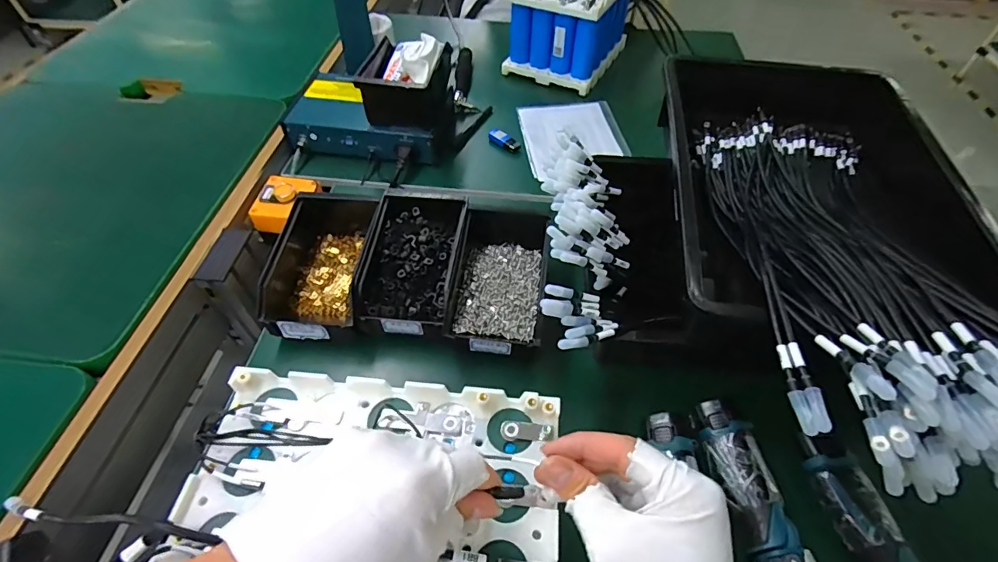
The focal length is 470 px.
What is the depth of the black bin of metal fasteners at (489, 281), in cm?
55.7
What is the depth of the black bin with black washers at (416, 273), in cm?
55.7
